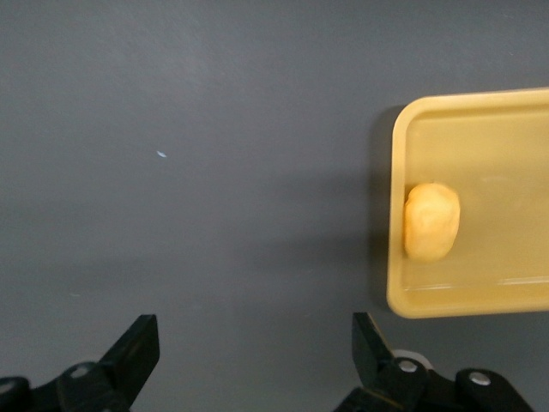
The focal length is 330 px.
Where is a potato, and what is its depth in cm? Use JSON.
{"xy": [431, 208], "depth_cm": 35.7}
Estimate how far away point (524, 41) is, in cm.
35.5
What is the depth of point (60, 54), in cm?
35.2
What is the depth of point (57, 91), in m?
0.363
